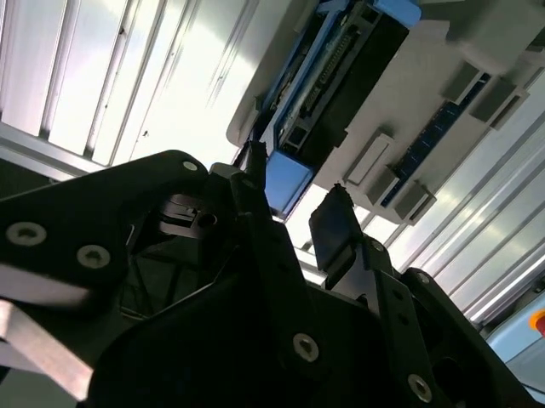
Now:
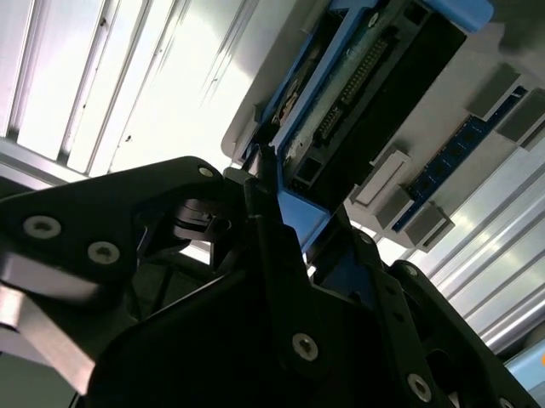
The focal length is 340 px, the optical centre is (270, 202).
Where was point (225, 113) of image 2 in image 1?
[229, 107]
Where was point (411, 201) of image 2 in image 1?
[396, 179]
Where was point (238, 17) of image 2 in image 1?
[239, 22]
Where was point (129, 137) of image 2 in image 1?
[146, 132]
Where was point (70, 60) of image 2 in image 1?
[94, 66]
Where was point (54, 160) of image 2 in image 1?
[81, 155]
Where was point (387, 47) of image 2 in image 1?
[351, 40]
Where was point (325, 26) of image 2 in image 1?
[313, 28]
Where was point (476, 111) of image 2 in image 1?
[450, 97]
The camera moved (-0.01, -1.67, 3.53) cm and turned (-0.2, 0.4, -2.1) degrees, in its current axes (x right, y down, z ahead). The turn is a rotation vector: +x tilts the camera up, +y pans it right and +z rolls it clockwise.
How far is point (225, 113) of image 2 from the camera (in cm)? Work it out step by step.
Same point in image 1: (229, 107)
Lens distortion: small
With the camera's turn undone = (229, 107) rotated by (0.2, -0.4, 2.1) degrees = (230, 104)
Shift in y = 104 - 113 = -9 px, too small to triangulate
Estimated depth ~ 25.8 cm
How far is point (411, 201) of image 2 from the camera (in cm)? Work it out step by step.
Same point in image 1: (396, 179)
Lens distortion: small
With the camera's turn undone = (396, 179) rotated by (0.2, -0.4, 2.1) degrees = (394, 182)
Shift in y = 182 - 201 = -19 px
Pixels from centre = 182 - 202 = -20 px
Depth = (focal length * move down - pixels from centre * move ahead) / shift = (340 * (-1.67) - (-20) * 3.53) / (-19) = (-567.8 - (-70.6)) / (-19) = -497.2 / (-19) = 26.2 cm
